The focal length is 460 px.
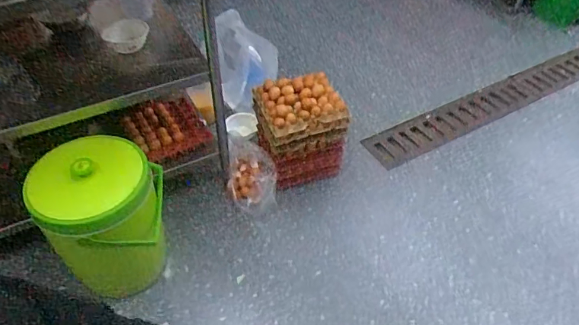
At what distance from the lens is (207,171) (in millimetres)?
1772

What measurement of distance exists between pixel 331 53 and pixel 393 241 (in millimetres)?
1121

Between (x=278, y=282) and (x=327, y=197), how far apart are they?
0.38m

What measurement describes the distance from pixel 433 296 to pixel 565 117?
1.12 m

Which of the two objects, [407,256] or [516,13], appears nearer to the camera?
[407,256]

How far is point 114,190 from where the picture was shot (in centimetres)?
123.7

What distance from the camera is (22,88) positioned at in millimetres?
1282

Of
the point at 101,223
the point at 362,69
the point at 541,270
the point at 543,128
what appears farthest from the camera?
the point at 362,69

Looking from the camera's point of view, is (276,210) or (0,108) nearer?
(0,108)

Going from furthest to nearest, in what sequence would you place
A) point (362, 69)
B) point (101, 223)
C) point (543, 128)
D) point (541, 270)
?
point (362, 69) > point (543, 128) > point (541, 270) > point (101, 223)

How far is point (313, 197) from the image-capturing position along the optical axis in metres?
1.74

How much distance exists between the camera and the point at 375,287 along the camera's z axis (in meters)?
1.54

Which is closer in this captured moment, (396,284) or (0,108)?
(0,108)

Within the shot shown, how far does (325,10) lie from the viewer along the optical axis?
92.38 inches

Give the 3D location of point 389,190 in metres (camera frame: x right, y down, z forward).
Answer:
(0.390, 0.108, 1.808)

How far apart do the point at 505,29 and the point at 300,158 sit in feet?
5.12

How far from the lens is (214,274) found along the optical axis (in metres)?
1.53

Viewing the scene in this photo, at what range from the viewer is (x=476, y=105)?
213.4cm

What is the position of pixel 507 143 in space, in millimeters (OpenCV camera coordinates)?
(916, -78, 1946)

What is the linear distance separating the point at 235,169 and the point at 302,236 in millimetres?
365

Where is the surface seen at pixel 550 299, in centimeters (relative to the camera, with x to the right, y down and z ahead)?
(83.9, 43.9, 148.9)

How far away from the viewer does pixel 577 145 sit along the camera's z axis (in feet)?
6.50

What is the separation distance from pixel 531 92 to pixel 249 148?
1352 millimetres
